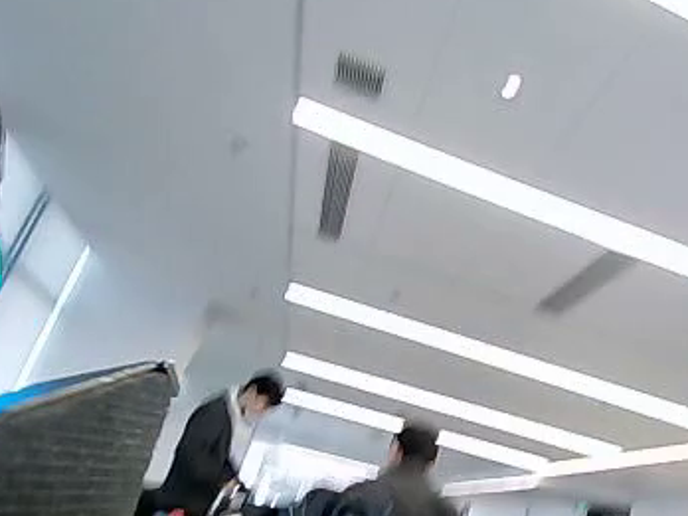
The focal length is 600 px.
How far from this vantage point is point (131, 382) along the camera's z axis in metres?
0.089

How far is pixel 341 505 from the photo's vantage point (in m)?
0.277

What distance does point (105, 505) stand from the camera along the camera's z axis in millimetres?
81

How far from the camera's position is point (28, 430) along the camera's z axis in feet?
0.224

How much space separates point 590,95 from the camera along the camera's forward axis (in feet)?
6.703
